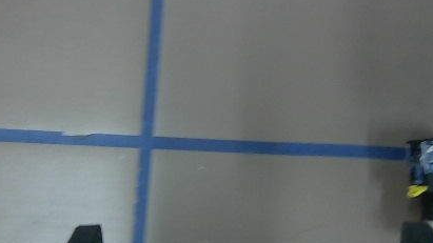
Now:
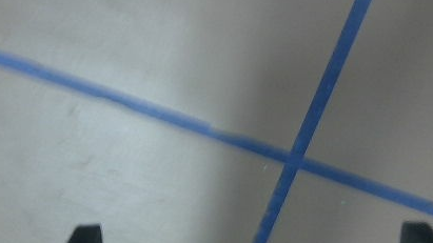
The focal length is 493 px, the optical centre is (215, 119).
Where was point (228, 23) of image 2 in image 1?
[45, 48]
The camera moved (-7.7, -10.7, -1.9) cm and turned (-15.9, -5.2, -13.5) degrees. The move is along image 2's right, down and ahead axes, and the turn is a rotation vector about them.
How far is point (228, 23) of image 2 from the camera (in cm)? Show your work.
Same point in image 1: (45, 48)
Lens distortion: small
With the camera's turn undone = (45, 48) rotated by (15.9, 5.2, 13.5) degrees = (119, -133)
Shift in y = -133 - 23 = -156 px
Pixels from centre = -133 - 119 = -252 px
Depth = (focal length * move down - pixels from centre * move ahead) / shift = (493 * (-10.7) - (-252) * (-1.9)) / (-156) = (-5275.1 - 478.8) / (-156) = -5753.9 / (-156) = 36.9 cm
